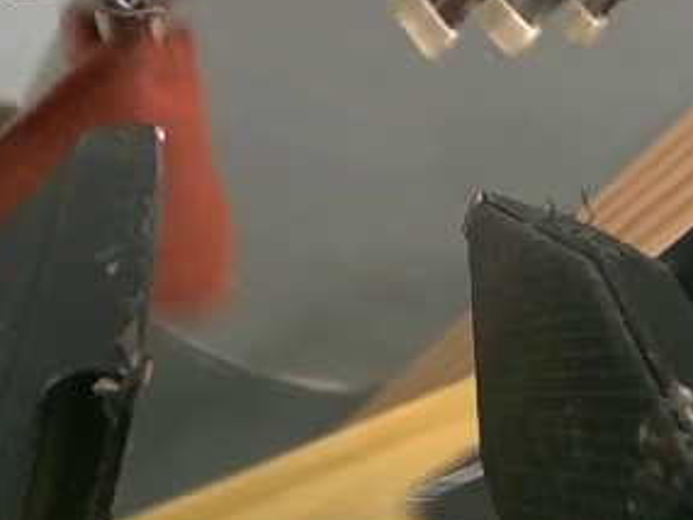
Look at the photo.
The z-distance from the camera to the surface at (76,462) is 6.7cm.
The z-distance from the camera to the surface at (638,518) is 7.2cm.
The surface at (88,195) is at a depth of 7.8cm.
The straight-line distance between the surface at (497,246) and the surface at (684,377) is 3.0cm.
